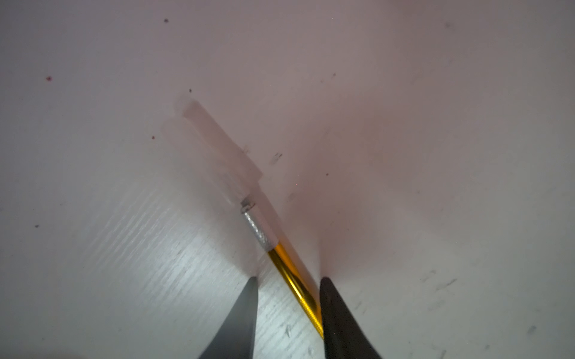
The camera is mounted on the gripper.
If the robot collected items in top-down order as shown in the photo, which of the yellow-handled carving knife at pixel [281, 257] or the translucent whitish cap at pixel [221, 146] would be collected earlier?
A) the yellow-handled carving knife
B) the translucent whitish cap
B)
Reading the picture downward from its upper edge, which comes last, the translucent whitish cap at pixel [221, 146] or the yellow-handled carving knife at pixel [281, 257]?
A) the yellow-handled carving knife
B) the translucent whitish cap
A)
